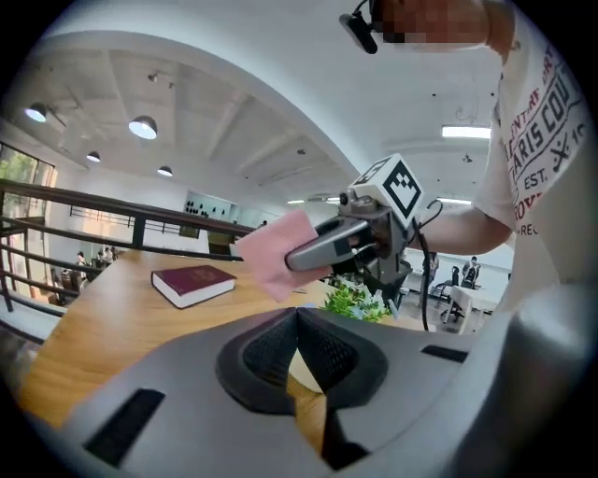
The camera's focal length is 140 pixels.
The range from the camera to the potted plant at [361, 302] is 190 mm.
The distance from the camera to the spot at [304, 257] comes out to 152 mm.
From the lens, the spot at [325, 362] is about 68 mm away.
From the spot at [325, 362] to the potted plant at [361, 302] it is 147 mm.
